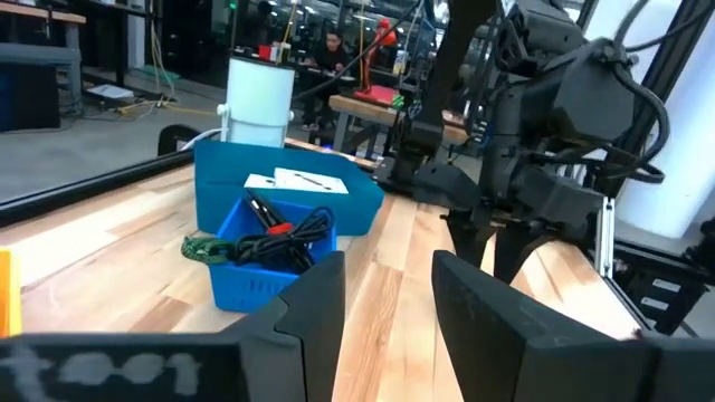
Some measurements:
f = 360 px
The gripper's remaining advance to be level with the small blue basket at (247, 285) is 169 millimetres.
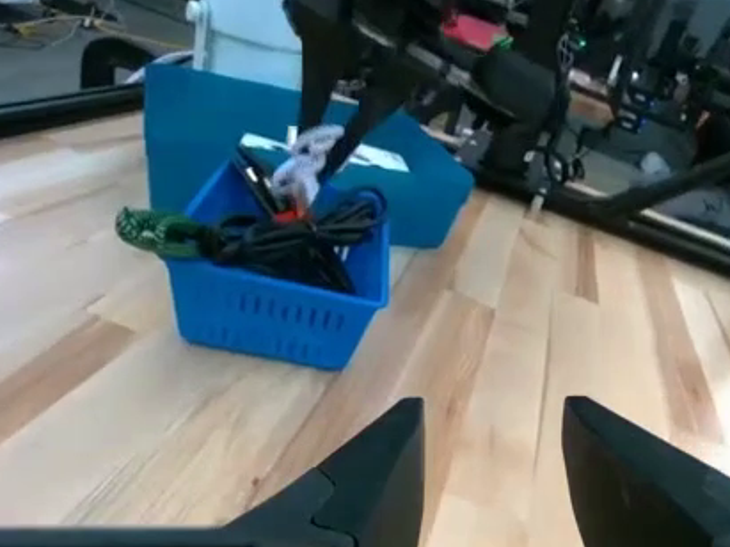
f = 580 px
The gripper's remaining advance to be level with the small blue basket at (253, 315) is 182 millimetres.
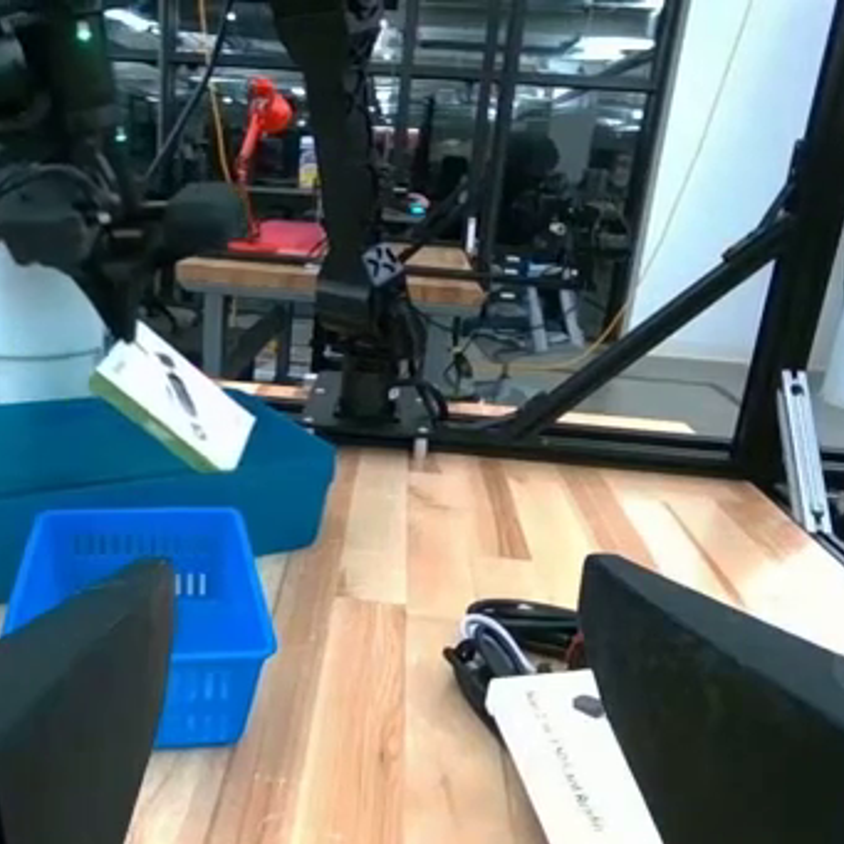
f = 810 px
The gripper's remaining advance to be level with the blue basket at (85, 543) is 312 millimetres.
